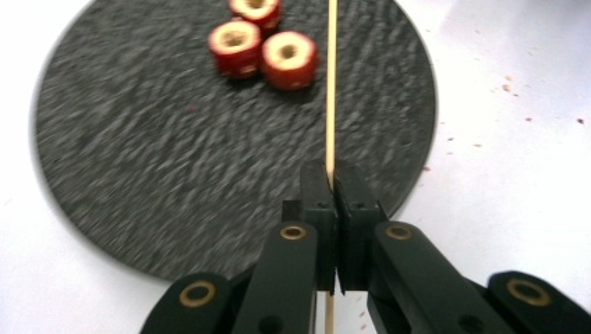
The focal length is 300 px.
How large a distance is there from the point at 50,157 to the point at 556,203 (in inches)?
10.10

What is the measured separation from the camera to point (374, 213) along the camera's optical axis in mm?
76

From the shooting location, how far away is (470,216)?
0.510ft

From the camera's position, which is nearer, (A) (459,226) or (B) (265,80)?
(A) (459,226)

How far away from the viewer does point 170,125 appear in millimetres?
162

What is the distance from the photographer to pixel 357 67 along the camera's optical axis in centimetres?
17.2

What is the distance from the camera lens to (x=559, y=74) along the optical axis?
185 millimetres

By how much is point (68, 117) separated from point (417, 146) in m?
0.177

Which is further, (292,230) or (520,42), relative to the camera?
(520,42)

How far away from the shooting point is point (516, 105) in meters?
0.178

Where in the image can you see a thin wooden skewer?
[331, 84]

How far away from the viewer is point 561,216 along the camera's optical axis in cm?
15.5

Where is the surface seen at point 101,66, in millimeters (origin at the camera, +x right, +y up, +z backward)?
(-108, 56, -168)

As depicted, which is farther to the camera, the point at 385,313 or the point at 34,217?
the point at 34,217

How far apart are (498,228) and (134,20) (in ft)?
0.769

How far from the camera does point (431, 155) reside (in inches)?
6.58

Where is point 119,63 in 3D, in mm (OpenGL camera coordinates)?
(-100, 59, -171)

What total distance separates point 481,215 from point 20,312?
0.231m
